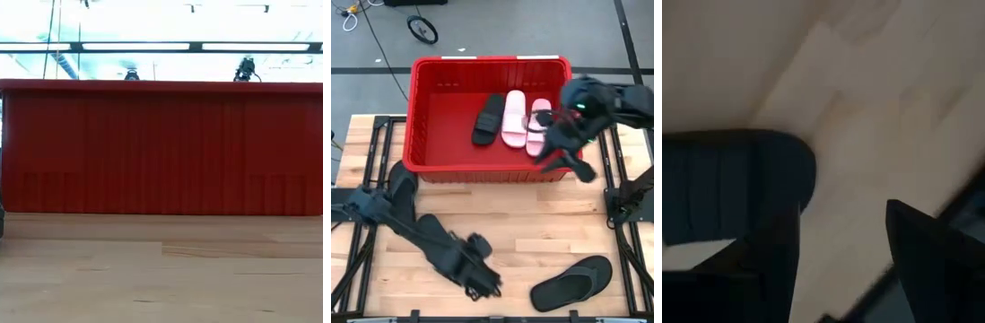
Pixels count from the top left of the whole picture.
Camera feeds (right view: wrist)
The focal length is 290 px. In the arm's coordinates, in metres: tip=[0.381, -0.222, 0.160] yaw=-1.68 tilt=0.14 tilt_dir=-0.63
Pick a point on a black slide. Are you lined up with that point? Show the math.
Black slide: at (672, 187)
Going straight down, the gripper lands at: (817, 146)
Error right in the picture ≈ -0.112 m
Error up in the picture ≈ -0.021 m
Picture right, in the arm's axes = (cos(yaw), sin(yaw)) = (cos(-1.68), sin(-1.68)) = (-0.109, -0.994)
Picture up, in the arm's axes = (-sin(yaw), cos(yaw)) = (0.994, -0.109)
Move = error right * picture right + error up * picture up = -0.112 * (-0.109, -0.994) + (-0.021) * (0.994, -0.109) = (-0.009, 0.114) m
New position = tip + move = (0.381, -0.222) + (-0.009, 0.114) = (0.372, -0.108) m
Length of the move = sqrt((-0.009)^2 + 0.114^2) = 0.114 m
Lined up (within 0.02 m)? 0.114 >= 0.02, so no
